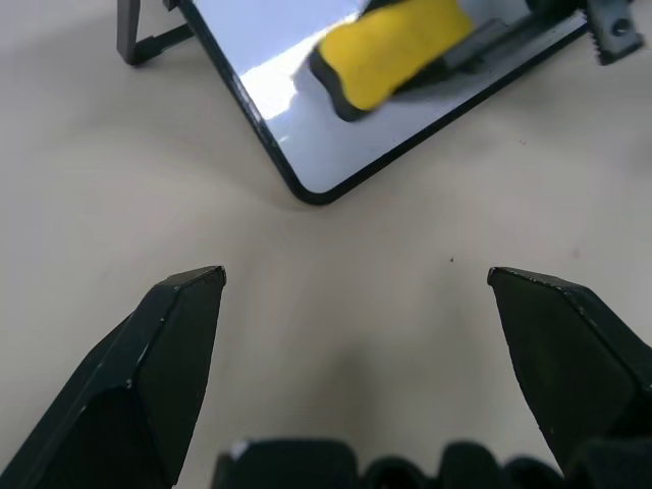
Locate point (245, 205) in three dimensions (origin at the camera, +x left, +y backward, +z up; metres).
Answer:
(0.031, -0.156, 0.016)

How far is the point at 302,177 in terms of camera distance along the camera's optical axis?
15.0 centimetres

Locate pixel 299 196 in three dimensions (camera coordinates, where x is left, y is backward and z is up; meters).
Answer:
(0.010, -0.151, 0.019)

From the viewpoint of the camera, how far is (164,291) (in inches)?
2.98

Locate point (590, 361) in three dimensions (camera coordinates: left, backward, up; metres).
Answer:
(-0.044, -0.067, -0.019)

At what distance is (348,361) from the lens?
0.125 metres

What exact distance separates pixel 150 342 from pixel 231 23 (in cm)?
12.1

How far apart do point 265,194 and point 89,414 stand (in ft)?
0.372

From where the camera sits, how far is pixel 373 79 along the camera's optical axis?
5.67 inches

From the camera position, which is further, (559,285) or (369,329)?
(369,329)

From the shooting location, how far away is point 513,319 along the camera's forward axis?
9.3 cm

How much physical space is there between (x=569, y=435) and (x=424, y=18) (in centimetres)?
14.2

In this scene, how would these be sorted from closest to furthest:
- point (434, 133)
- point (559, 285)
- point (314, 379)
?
1. point (559, 285)
2. point (314, 379)
3. point (434, 133)

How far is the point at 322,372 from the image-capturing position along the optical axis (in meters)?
0.124

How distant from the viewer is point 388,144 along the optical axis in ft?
0.527

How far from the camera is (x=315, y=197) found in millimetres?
153

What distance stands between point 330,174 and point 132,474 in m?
0.116

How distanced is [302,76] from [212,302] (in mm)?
95

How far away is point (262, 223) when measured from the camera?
15.2 centimetres

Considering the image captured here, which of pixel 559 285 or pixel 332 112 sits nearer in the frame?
pixel 559 285

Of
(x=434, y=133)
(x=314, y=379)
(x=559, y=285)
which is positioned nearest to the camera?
(x=559, y=285)

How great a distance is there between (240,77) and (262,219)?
0.051m
